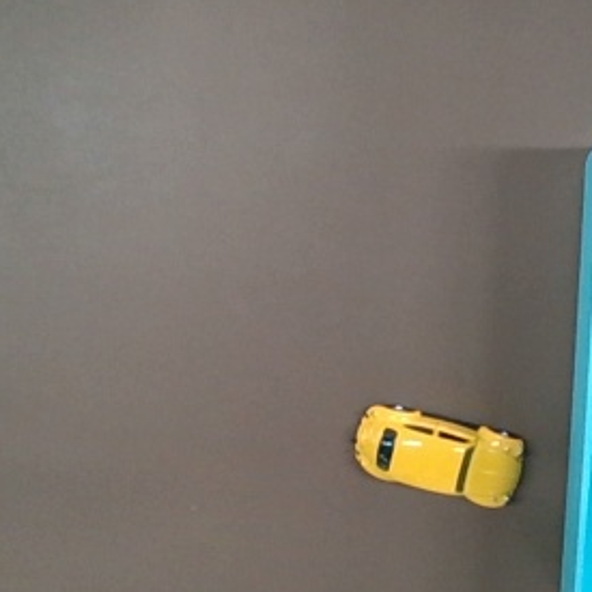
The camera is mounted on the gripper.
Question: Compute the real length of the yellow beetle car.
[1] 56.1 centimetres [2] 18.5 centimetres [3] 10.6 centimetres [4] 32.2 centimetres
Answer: 3

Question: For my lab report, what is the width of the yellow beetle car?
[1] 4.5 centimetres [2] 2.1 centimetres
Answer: 1

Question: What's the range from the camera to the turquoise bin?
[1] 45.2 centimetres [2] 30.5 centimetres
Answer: 1

